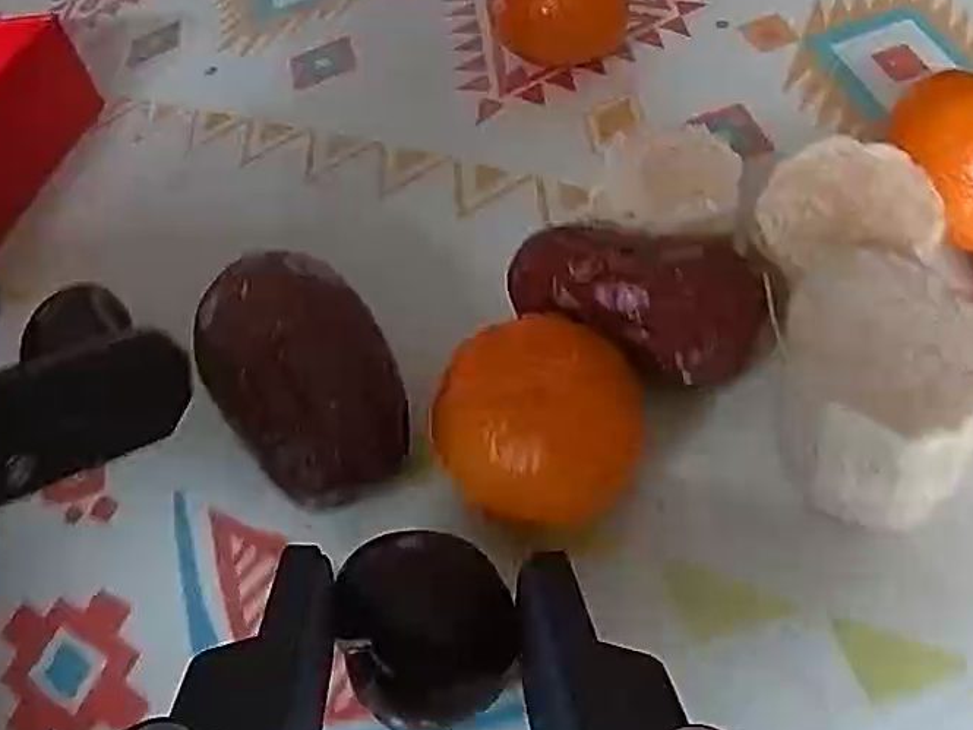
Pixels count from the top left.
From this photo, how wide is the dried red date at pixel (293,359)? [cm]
approx. 2.9 cm
